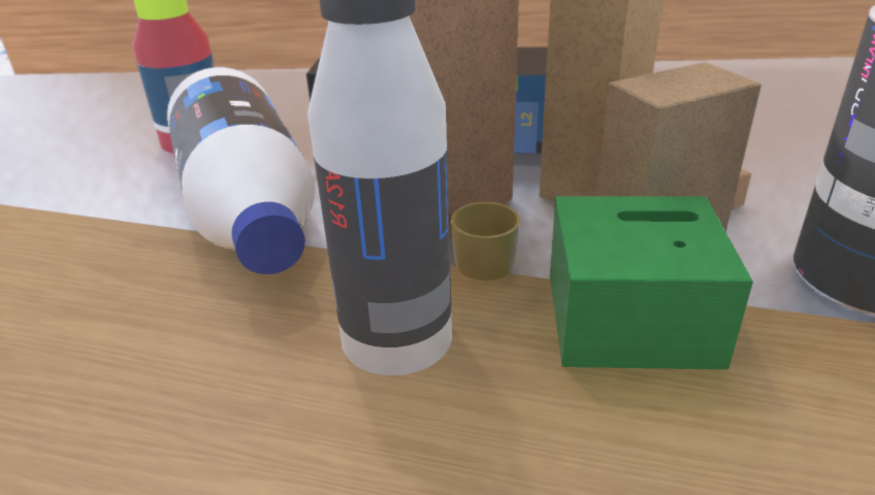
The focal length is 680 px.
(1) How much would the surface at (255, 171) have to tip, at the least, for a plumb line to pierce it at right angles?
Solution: About 31 deg.
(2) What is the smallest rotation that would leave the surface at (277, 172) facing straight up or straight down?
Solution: About 44 deg.
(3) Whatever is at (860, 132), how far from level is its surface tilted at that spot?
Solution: About 90 deg.
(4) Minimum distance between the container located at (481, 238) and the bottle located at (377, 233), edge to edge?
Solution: About 27mm.
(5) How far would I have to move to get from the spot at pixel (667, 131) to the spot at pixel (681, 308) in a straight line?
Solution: About 84mm.
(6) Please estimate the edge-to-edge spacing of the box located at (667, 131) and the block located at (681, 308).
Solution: About 9mm.
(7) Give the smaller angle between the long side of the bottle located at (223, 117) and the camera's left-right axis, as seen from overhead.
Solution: About 67 deg.
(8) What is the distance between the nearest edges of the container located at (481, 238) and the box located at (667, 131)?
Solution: About 47mm.
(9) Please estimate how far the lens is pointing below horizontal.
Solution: About 34 deg.
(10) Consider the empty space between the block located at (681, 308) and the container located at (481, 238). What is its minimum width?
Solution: About 16mm.
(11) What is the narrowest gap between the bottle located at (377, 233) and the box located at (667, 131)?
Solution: About 99mm.
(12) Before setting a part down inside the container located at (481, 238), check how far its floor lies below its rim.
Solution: About 19mm.
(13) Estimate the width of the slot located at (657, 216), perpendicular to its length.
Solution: About 8mm.
